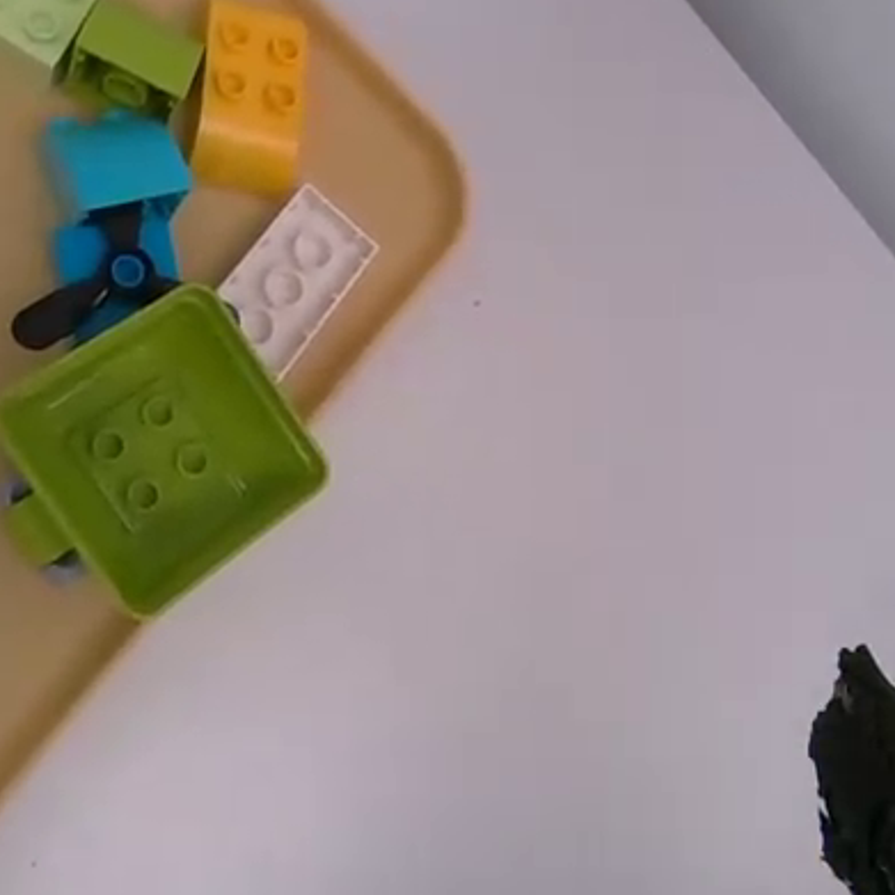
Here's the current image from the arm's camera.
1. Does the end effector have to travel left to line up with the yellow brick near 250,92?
yes
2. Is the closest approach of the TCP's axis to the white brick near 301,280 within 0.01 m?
no
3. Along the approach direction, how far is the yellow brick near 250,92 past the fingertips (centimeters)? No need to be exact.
22 cm
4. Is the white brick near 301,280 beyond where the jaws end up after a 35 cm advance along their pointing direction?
no
